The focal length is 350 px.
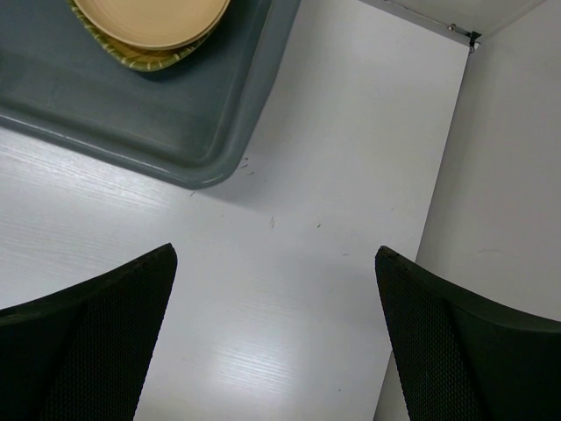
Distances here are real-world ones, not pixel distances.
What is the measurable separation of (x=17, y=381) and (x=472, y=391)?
0.294 ft

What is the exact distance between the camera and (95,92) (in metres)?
0.445

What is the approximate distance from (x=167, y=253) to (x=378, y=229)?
0.425 m

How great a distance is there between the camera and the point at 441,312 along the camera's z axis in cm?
8.4

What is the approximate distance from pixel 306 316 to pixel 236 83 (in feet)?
1.130

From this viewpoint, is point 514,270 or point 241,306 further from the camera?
point 241,306

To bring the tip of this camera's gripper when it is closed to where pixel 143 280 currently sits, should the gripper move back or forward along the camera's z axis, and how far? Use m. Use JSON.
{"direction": "back", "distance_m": 0.033}

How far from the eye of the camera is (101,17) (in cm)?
41.3

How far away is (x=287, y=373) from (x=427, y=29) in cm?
56.6

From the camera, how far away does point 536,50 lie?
0.444 metres

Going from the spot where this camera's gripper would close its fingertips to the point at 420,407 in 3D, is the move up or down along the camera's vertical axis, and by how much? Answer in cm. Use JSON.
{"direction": "down", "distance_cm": 3.8}

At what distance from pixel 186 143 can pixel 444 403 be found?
0.443 metres

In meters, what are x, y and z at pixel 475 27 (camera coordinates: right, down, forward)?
(0.294, -0.283, 0.534)

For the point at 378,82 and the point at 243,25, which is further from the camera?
the point at 378,82

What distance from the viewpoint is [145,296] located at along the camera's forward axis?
11.8 centimetres

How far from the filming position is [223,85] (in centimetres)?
47.3

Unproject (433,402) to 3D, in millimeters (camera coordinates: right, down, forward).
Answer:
(38, 51, 89)

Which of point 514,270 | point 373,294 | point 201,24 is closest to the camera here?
point 514,270

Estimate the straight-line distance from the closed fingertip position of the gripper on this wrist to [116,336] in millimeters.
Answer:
69

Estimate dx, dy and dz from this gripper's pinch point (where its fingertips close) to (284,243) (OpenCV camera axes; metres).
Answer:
(0.000, 0.032, 0.347)

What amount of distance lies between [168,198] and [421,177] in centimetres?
37.7

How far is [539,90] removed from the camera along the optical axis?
16.47 inches

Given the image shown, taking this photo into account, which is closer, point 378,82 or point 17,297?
point 17,297

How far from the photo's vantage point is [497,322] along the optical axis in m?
0.068

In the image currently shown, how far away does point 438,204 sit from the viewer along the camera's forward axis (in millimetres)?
535

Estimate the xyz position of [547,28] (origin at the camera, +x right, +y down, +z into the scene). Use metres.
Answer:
(0.332, -0.230, 0.436)

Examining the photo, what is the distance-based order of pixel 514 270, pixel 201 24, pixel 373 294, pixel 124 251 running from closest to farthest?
pixel 514 270 < pixel 201 24 < pixel 124 251 < pixel 373 294
